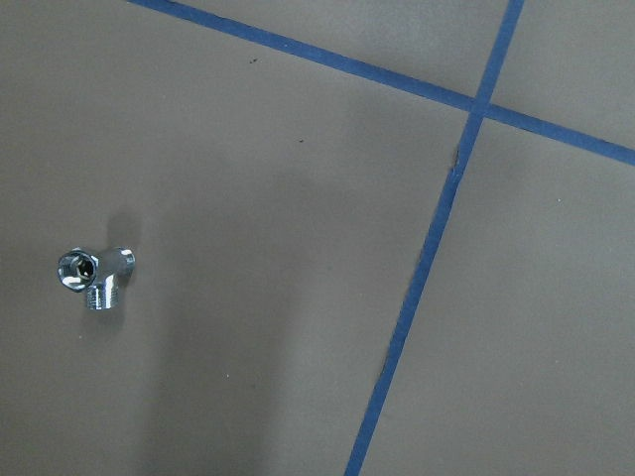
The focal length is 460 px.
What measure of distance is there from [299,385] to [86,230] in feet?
0.617

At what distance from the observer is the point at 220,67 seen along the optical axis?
0.322m

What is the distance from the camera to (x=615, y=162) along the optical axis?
314mm

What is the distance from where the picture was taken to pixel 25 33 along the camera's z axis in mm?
326

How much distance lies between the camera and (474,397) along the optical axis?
1.060 ft

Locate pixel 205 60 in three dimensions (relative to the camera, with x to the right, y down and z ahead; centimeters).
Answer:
(-7.9, -12.3, 32.2)

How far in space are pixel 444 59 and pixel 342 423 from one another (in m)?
0.265

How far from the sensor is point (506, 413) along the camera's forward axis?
32.3 cm

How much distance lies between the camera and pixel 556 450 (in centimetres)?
32.2

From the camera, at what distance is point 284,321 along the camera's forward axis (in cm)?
32.6

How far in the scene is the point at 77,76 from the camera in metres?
0.326

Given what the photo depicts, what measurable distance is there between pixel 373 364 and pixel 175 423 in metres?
0.150

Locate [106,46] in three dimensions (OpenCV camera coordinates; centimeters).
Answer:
(-15.0, -13.5, 32.4)

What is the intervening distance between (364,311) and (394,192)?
8.6cm

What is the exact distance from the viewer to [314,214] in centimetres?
32.3

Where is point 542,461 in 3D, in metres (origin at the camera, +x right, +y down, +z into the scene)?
(0.158, 0.159, 0.323)

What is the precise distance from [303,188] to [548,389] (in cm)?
22.2

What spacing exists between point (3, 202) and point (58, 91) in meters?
0.089
